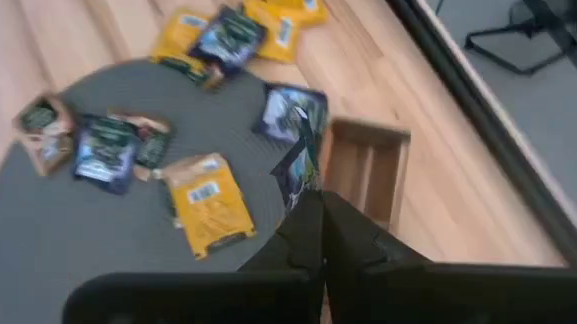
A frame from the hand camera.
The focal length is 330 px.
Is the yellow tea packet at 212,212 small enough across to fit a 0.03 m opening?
No
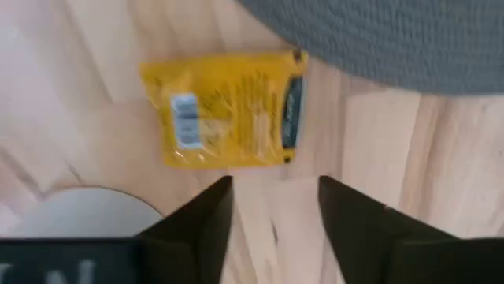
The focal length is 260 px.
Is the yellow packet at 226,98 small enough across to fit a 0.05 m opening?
No
